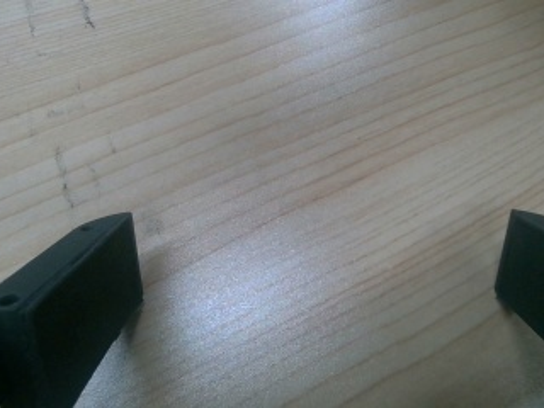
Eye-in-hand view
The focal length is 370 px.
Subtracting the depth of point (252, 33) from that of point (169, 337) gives -0.046 m.
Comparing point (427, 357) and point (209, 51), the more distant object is point (209, 51).
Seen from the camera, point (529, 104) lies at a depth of 0.125 m.
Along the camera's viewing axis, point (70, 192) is 0.115 m out.
